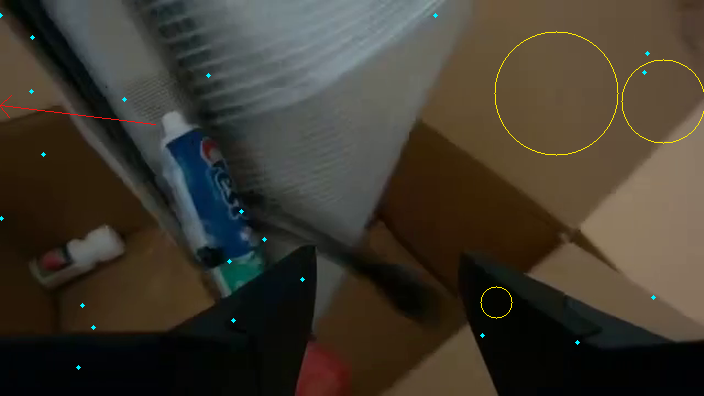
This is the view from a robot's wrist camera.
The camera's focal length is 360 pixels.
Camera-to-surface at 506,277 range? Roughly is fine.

8 centimetres

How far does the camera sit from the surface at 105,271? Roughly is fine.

38 centimetres

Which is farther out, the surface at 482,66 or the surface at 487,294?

The surface at 482,66

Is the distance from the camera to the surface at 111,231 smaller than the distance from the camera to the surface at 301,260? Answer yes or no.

No

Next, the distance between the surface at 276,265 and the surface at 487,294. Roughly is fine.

5 centimetres

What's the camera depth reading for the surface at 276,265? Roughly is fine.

9 centimetres

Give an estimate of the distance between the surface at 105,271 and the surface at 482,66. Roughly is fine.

41 centimetres

